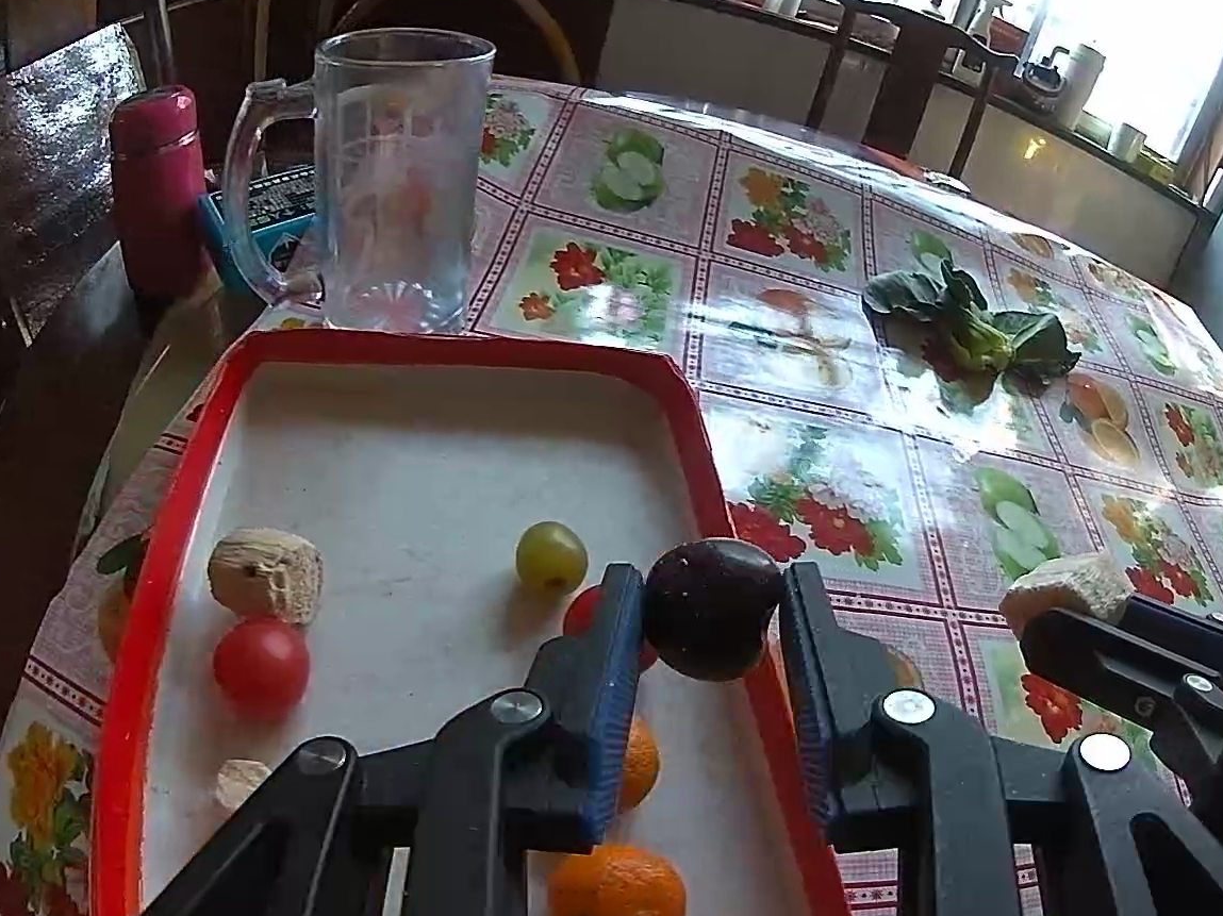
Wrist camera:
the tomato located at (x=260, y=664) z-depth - 15 centimeters.
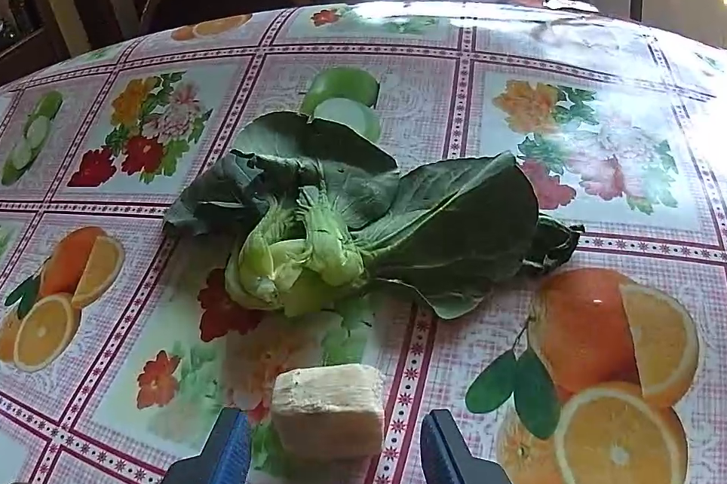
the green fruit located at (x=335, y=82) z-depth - 24 centimeters.
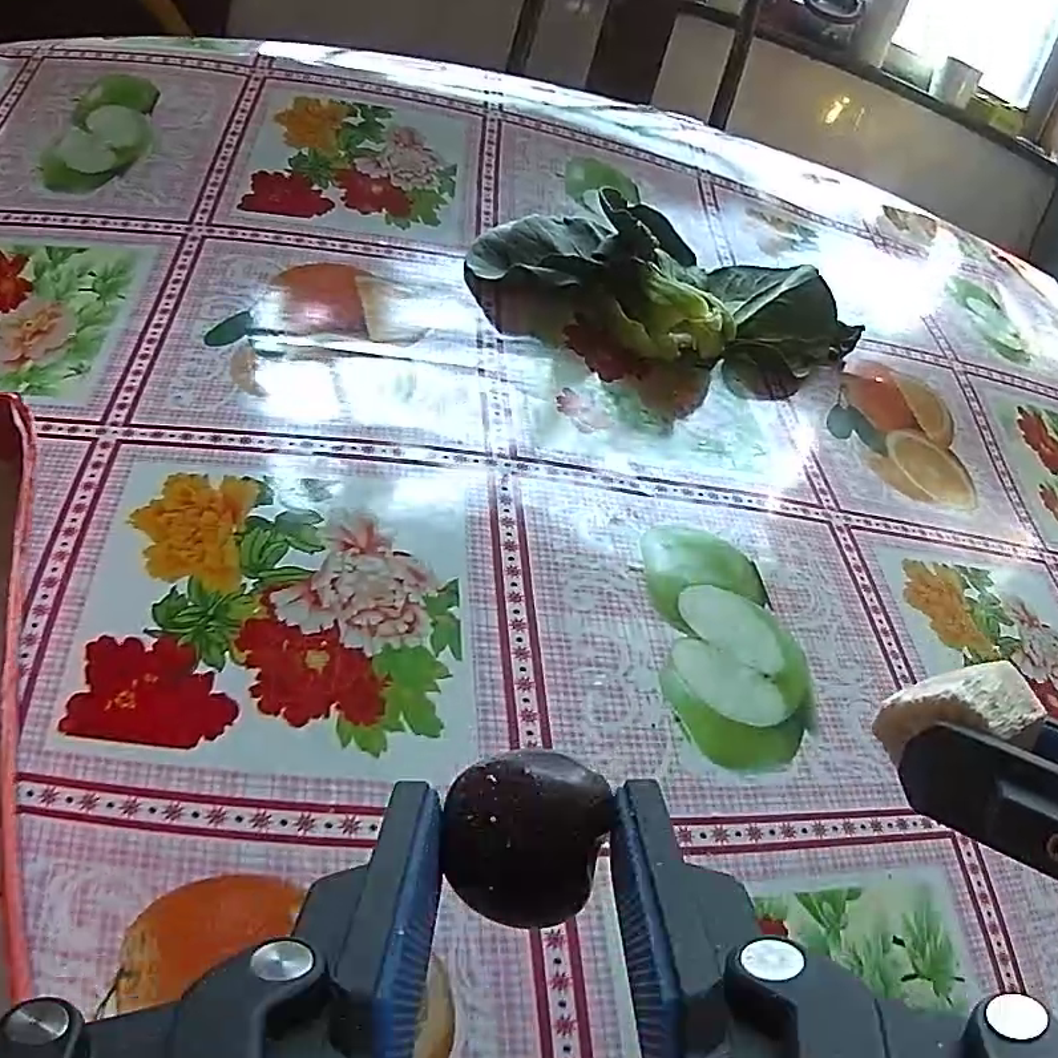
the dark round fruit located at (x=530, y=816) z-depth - 12 centimeters.
